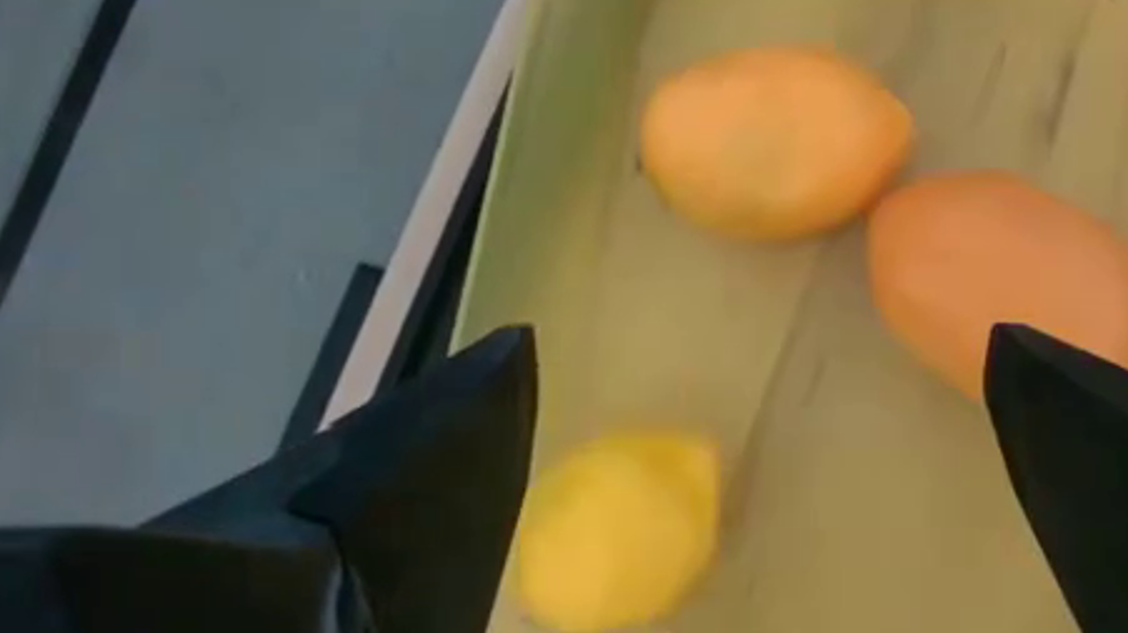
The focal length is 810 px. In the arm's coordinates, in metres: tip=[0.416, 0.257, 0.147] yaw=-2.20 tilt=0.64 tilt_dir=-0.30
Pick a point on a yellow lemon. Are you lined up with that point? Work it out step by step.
Yellow lemon: at (621, 506)
Spot straight below the gripper: (835, 406)
Offset right in the image ≈ -0.056 m
Offset up in the image ≈ -0.027 m
Image right, in the arm's axes = (cos(yaw), sin(yaw)) = (cos(-2.20), sin(-2.20)) = (-0.589, -0.808)
Image up, in the arm's axes = (-sin(yaw), cos(yaw)) = (0.808, -0.589)
Move = offset right × image right + offset up × image up = -0.056 × (-0.589, -0.808) + (-0.027) × (0.808, -0.589) = (0.011, 0.061) m
New position = tip + move = (0.416, 0.257) + (0.011, 0.061) = (0.427, 0.318) m
Distance to move = √(0.011² + 0.061²) = 0.062 m
Lined up (within 0.02 m)? 0.062 ≥ 0.02, so no
